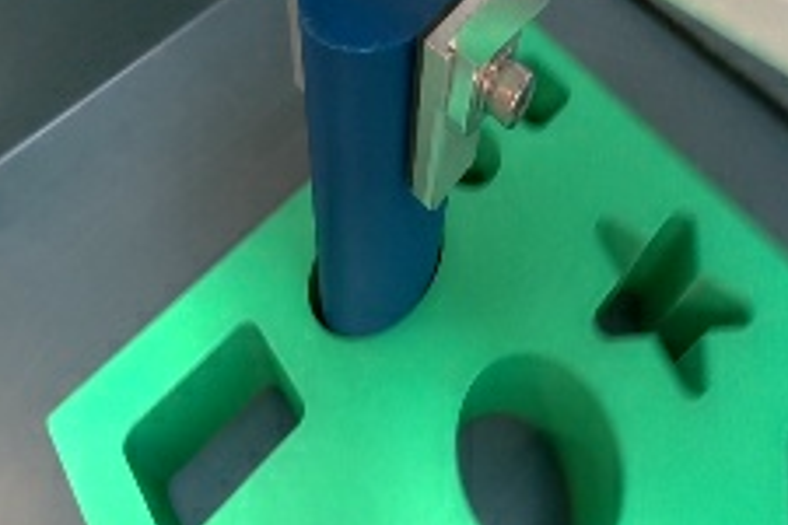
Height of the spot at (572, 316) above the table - 4.9 centimetres
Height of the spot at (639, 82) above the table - 0.0 centimetres
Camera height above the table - 22.4 centimetres
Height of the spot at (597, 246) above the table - 4.9 centimetres
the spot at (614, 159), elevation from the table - 4.9 centimetres
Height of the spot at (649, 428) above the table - 4.9 centimetres
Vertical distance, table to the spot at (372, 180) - 11.2 centimetres
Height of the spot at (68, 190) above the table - 0.0 centimetres
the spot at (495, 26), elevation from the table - 15.0 centimetres
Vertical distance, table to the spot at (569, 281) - 4.9 centimetres
